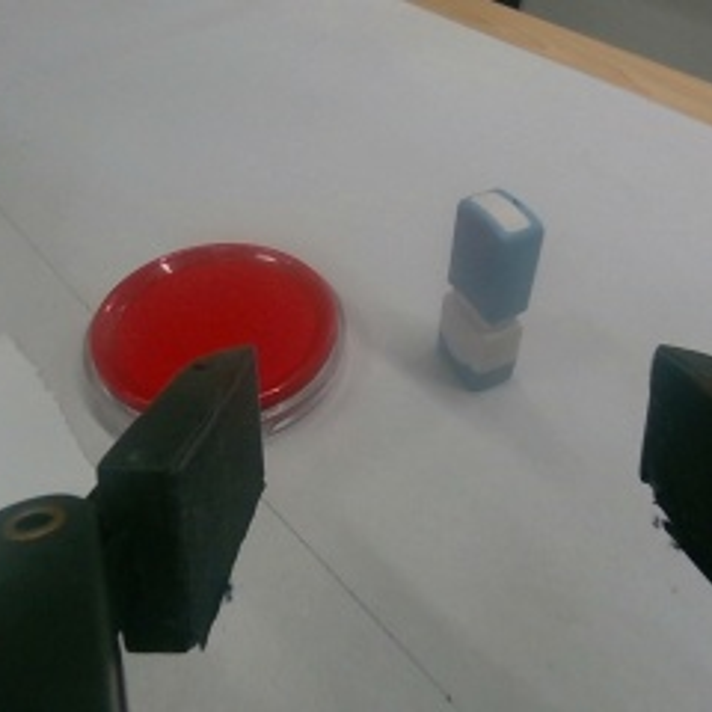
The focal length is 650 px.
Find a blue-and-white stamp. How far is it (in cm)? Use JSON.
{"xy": [490, 289], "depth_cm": 17.7}
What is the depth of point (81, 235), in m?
0.25
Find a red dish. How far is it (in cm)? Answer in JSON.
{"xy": [215, 333], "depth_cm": 20.2}
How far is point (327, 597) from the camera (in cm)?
16.0
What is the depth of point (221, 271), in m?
0.22
